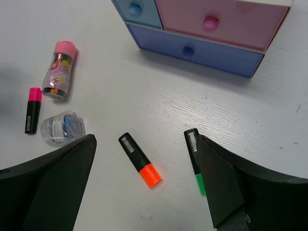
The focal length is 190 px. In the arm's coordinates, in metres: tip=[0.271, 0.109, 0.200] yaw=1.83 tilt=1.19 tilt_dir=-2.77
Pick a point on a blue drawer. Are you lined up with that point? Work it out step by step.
Blue drawer: pixel (137, 10)
Spot straight below the gripper: (178, 158)
Gap right in the image ≈ -0.036 m
Gap up in the image ≈ 0.199 m
Image right, in the arm's axes = (cos(yaw), sin(yaw)) = (cos(1.83), sin(1.83)) = (-0.256, 0.967)
Image up, in the arm's axes = (-sin(yaw), cos(yaw)) = (-0.967, -0.256)
Move = gap right * image right + gap up * image up = -0.036 * (-0.256, 0.967) + 0.199 * (-0.967, -0.256) = (-0.183, -0.086) m
Goal = tip + move = (0.271, 0.109) + (-0.183, -0.086) = (0.088, 0.023) m
Distance to move = sqrt((-0.183)^2 + (-0.086)^2) = 0.202 m
Lined up (within 0.02 m)? 0.202 >= 0.02, so no
